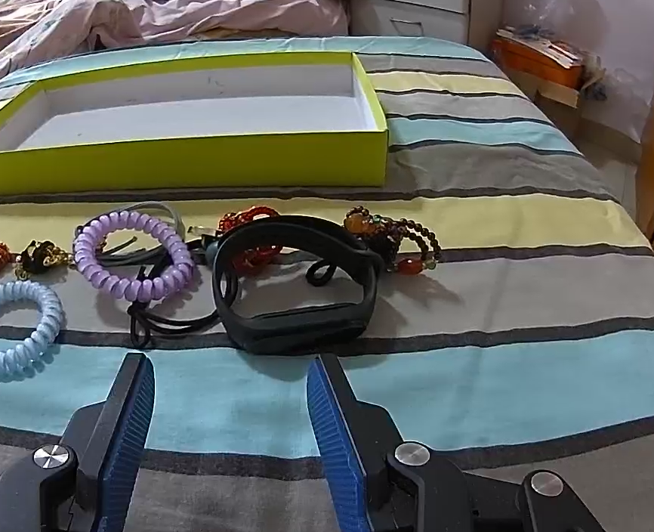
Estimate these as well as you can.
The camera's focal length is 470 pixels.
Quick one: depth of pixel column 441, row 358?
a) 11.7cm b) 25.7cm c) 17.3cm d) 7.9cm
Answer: c) 17.3cm
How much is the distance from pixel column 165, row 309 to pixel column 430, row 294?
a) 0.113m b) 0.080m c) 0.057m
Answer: a) 0.113m
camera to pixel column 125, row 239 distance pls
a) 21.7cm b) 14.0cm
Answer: a) 21.7cm
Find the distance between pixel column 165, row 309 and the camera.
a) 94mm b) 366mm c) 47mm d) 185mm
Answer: d) 185mm
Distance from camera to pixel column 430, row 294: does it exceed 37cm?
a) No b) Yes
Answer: a) No
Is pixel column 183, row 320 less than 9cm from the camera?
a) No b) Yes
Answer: a) No
